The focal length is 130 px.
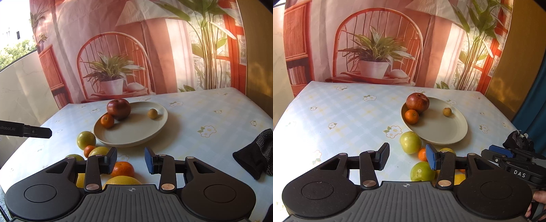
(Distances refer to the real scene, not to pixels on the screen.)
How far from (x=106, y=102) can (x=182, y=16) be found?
529 mm

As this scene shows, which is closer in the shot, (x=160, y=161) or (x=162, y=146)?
(x=160, y=161)

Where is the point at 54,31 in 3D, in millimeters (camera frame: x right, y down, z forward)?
(-490, -500, 549)

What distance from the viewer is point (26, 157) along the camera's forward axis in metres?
0.305

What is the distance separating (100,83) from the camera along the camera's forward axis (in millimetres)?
680

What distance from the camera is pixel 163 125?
0.898 feet

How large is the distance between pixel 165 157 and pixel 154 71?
21.40 inches

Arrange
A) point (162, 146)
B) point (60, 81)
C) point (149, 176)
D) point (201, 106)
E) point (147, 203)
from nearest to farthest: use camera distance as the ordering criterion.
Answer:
point (147, 203), point (149, 176), point (162, 146), point (201, 106), point (60, 81)

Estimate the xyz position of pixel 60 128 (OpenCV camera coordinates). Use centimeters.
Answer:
(-29.5, 6.4, 43.6)

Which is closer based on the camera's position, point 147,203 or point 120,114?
point 147,203

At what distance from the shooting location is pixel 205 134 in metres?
0.251

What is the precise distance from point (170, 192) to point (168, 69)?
58.1 centimetres

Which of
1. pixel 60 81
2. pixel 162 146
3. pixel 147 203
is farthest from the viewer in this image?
pixel 60 81

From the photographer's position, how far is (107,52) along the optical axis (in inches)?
22.66

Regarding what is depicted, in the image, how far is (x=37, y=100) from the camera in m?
0.877

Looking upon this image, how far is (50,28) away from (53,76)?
33.8cm

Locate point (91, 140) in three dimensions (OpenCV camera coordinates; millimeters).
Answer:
(-105, 67, 278)

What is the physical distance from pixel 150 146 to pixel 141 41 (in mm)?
468

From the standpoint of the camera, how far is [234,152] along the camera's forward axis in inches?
6.91

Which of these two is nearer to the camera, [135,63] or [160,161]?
[160,161]

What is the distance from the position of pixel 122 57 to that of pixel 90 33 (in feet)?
0.726

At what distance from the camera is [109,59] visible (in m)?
0.594

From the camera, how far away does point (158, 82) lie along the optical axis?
1.994 ft
